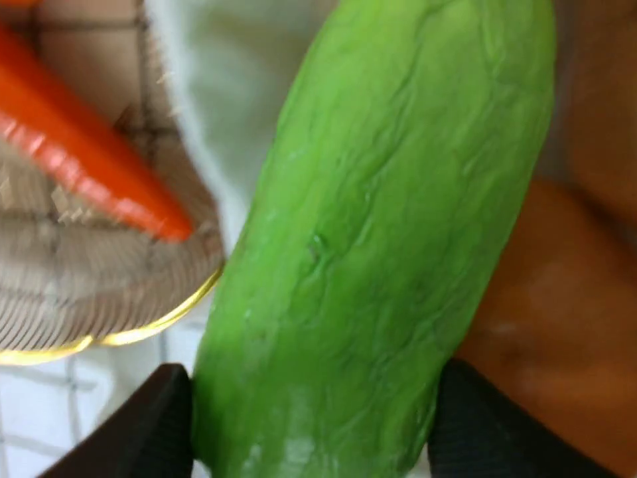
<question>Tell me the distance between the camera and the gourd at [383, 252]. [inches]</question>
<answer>3.5 in</answer>
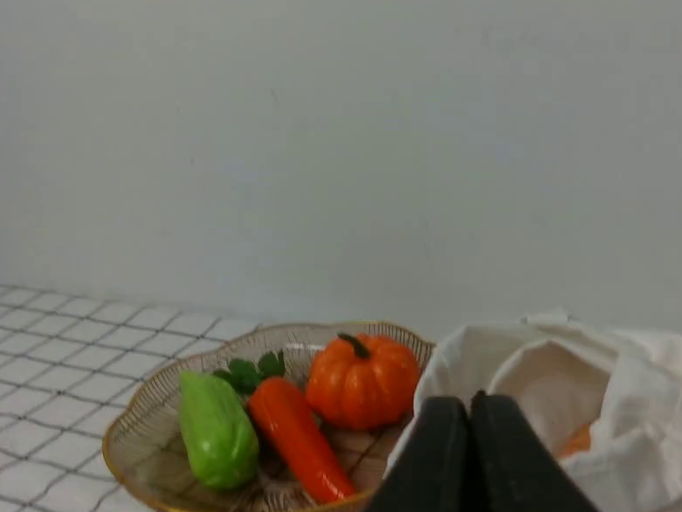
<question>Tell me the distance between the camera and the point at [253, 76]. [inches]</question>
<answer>26.5 in</answer>
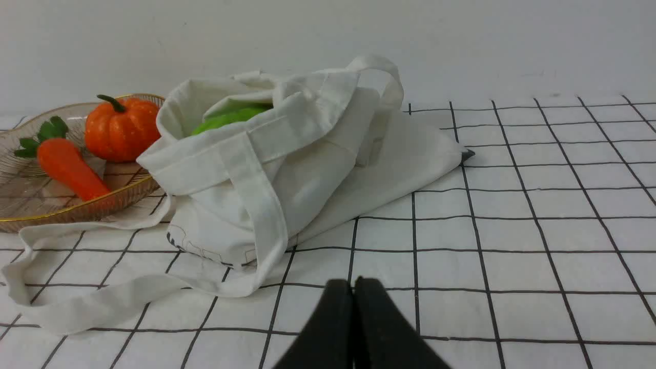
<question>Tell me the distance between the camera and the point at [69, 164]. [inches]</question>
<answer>17.4 in</answer>
